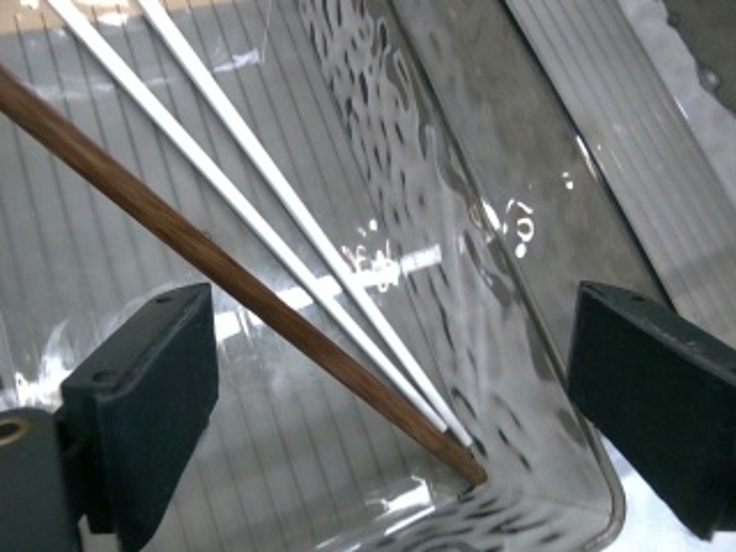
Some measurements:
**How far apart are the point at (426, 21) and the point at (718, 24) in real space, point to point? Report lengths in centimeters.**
I'd say 15.6 cm.

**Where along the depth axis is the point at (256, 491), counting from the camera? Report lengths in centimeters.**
It's roughly 17.7 cm from the lens.

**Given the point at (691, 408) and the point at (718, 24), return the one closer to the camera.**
Pretty sure it's the point at (691, 408).

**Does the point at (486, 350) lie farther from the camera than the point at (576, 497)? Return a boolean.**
true

